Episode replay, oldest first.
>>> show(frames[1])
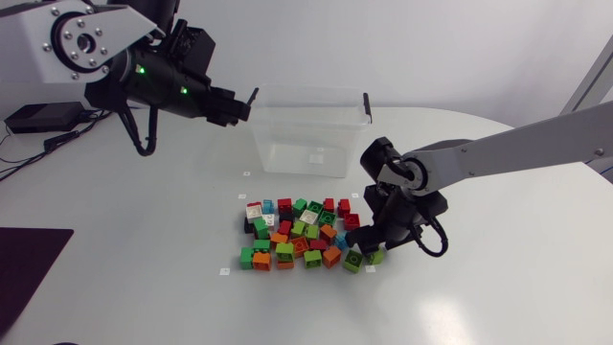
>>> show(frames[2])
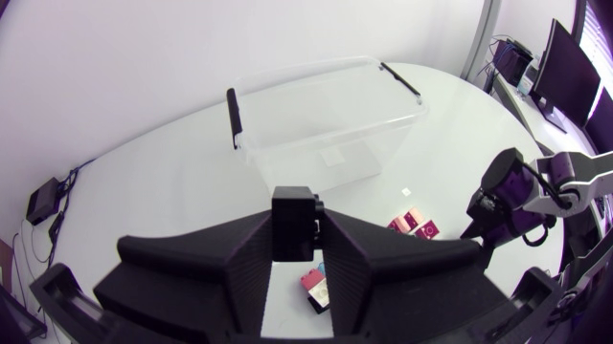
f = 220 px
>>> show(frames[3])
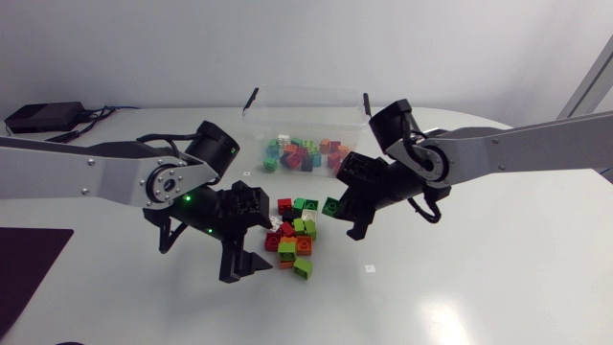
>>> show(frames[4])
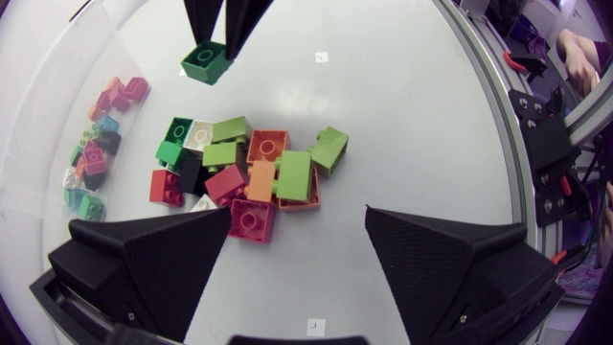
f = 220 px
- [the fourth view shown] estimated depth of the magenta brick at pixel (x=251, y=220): 17 cm
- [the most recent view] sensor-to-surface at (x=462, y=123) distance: 19 cm
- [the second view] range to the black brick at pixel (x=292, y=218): 10 cm
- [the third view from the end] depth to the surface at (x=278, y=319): 26 cm
